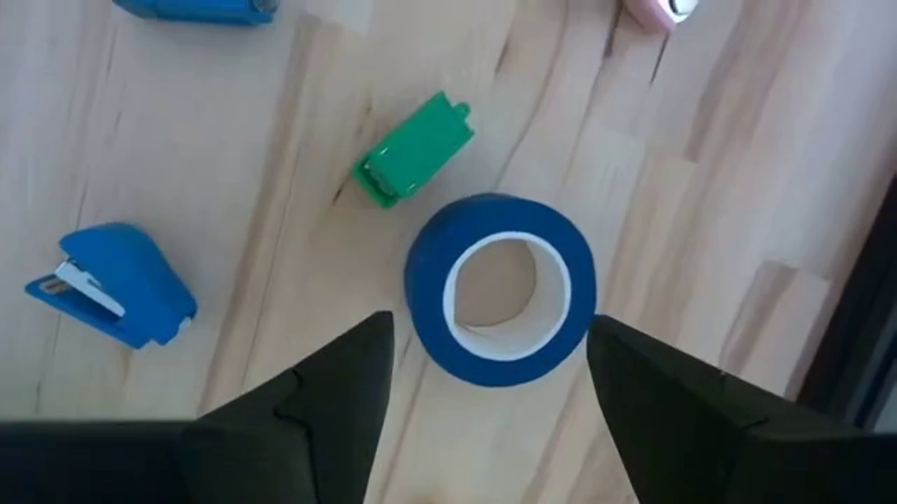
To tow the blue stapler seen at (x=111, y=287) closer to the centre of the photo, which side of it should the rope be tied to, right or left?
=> Right.
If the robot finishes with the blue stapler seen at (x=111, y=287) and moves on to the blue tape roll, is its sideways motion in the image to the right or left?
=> Right.
